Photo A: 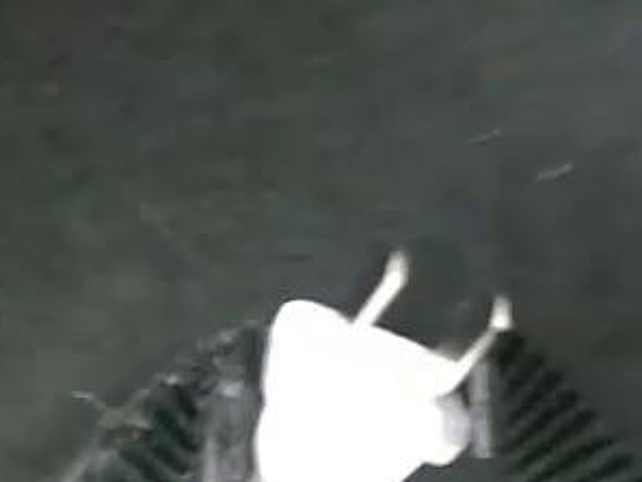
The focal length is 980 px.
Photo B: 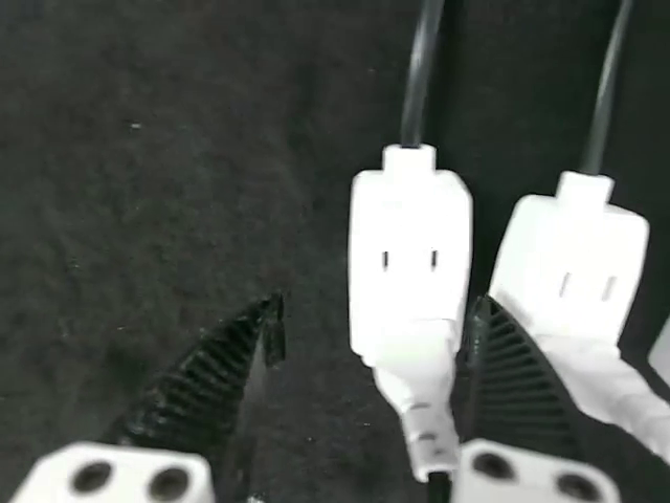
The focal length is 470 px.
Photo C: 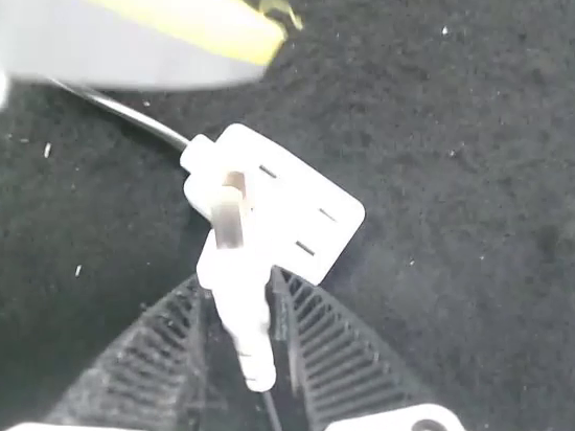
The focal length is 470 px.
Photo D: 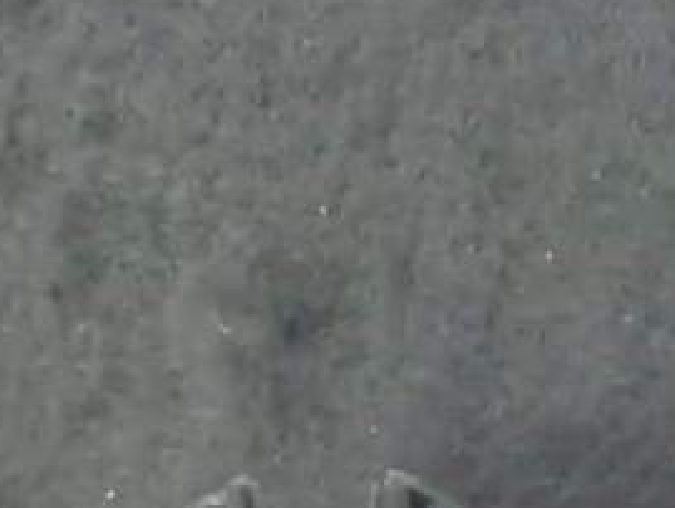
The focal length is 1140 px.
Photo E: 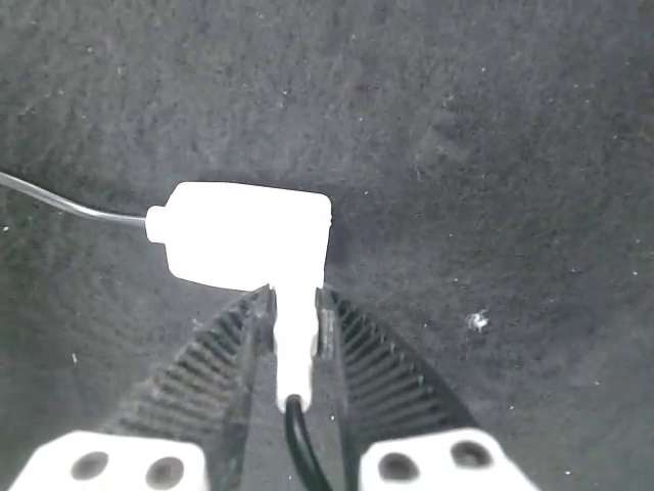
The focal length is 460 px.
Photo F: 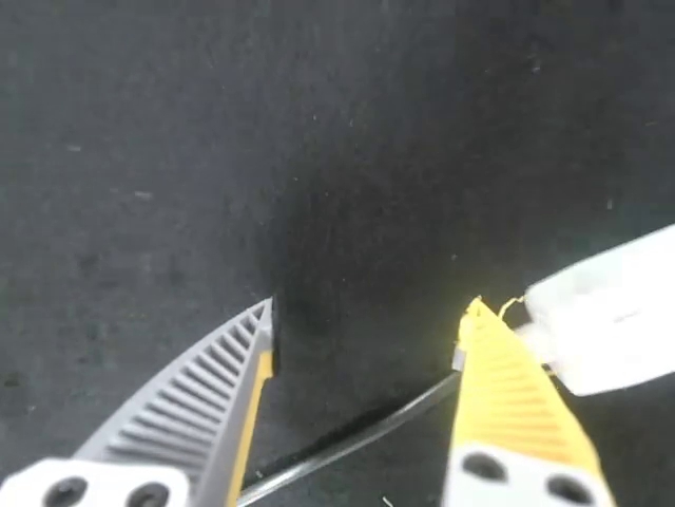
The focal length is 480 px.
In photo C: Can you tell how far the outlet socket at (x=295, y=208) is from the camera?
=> 5.4 inches
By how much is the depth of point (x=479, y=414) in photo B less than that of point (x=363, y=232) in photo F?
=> 1.6 inches
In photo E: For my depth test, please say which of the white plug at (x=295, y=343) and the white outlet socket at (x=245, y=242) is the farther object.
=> the white outlet socket
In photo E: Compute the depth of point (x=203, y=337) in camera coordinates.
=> 4.1 inches
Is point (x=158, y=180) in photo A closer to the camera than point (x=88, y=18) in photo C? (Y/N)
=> N
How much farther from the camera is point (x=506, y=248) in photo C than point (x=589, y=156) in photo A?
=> 1.3 inches
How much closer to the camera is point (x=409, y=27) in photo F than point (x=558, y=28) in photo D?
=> 1.6 inches
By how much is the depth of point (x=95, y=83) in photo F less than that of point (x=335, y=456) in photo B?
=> 2.0 inches
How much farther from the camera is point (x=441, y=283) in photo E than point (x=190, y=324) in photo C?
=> 2.2 inches
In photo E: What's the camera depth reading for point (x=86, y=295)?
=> 6.7 inches
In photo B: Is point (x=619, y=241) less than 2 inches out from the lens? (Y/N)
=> N
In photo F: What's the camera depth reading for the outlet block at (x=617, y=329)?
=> 4.9 inches
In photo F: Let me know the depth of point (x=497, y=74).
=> 4.9 inches
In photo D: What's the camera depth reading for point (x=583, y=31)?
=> 6.4 inches
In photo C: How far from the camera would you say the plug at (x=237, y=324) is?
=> 4.6 inches
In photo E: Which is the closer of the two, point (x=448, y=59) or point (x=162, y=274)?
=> point (x=448, y=59)
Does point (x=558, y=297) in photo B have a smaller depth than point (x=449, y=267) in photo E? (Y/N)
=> Y
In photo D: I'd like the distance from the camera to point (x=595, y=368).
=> 6.0 inches
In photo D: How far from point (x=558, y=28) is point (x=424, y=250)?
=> 1.4 inches
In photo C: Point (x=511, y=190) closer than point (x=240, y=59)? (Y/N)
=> N
